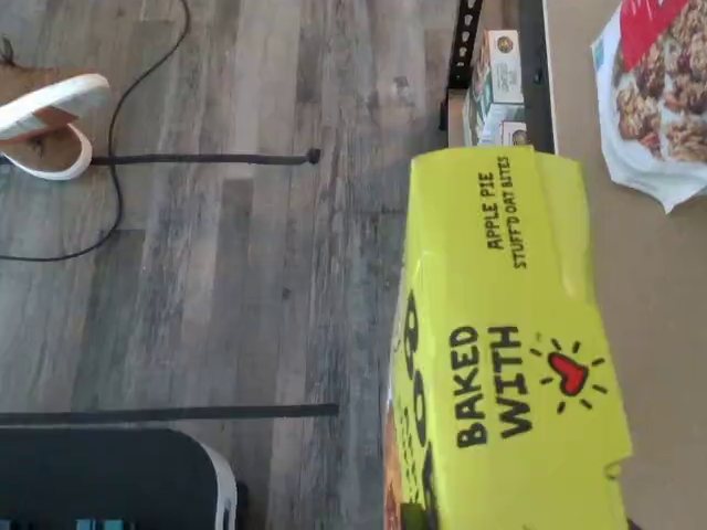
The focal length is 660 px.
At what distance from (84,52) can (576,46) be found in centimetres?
120.0

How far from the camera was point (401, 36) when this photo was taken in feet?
4.36

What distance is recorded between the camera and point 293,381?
1.07 metres

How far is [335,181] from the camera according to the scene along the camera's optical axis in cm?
120.8

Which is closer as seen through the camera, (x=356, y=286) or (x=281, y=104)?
(x=356, y=286)

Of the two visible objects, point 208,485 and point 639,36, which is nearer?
point 639,36

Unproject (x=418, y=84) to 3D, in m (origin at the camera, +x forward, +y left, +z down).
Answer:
(1.285, -0.106, -0.371)

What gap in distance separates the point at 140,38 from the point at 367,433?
2.992 ft

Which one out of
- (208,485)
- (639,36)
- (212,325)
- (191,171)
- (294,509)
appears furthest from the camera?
(191,171)

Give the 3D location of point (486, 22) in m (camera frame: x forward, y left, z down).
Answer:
(1.186, -0.219, -0.450)

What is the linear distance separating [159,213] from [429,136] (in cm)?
51.1

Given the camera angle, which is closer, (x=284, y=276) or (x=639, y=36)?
(x=639, y=36)

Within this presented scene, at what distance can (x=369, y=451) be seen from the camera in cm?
102.4

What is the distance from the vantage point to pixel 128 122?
1.27 metres

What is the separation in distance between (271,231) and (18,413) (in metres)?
0.50

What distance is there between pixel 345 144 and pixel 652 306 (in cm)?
94.6

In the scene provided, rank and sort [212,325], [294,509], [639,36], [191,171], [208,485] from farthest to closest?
[191,171] > [212,325] > [294,509] > [208,485] > [639,36]

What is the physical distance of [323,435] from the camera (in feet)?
3.40

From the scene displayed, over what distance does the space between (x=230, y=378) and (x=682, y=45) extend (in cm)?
89.2

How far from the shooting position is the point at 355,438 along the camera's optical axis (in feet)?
3.39

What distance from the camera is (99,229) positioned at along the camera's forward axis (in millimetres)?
1189

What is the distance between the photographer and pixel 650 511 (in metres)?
0.31

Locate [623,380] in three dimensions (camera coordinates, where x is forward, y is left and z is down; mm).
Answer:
(335, -130, 52)
